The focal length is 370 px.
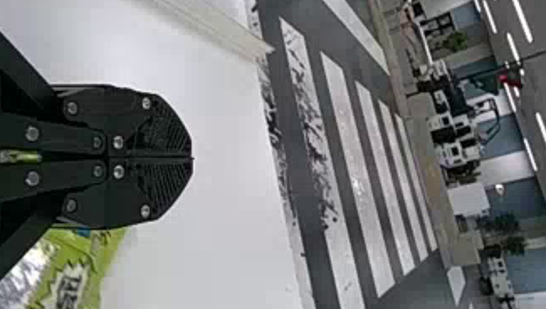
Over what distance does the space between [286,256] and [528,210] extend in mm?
15365

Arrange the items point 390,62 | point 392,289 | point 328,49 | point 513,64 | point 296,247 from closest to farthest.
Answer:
1. point 296,247
2. point 392,289
3. point 328,49
4. point 513,64
5. point 390,62

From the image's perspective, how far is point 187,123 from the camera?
0.458m

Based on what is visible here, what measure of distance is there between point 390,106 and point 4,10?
5.780 metres

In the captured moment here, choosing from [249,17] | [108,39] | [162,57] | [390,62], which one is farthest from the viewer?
[390,62]

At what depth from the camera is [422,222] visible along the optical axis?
5196 millimetres

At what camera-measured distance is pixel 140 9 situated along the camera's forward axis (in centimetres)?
44.6

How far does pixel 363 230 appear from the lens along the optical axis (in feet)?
10.017

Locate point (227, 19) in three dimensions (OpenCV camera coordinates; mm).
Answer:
(-65, -198, 539)

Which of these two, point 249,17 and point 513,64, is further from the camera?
point 513,64

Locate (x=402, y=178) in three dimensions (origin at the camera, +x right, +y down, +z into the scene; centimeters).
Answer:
(179.1, 33.7, 490.3)

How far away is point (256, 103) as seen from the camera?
613 mm

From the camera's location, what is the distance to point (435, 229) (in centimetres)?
596.4

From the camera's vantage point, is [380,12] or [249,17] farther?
[380,12]

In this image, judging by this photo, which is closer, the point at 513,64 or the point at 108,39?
the point at 108,39

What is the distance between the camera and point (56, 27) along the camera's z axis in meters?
0.348

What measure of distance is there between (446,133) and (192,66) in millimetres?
9040

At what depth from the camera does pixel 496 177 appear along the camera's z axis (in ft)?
44.136

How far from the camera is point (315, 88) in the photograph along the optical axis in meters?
3.013

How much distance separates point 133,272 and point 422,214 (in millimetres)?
5616

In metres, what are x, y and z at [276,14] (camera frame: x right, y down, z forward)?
(0.031, -1.071, 2.785)

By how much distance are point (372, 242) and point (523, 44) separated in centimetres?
763.2

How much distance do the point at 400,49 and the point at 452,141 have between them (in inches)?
101.10
